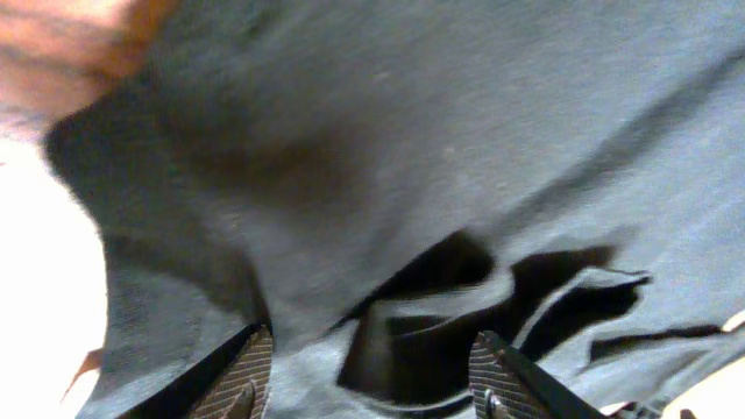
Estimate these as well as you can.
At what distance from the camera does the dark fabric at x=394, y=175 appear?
8.2 centimeters.

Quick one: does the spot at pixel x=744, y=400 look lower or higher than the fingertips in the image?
Lower.

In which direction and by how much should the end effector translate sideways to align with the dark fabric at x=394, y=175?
Right by 0.5 centimeters.

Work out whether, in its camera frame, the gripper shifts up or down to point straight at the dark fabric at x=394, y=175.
Up.

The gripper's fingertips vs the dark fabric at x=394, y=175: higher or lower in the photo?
Lower.

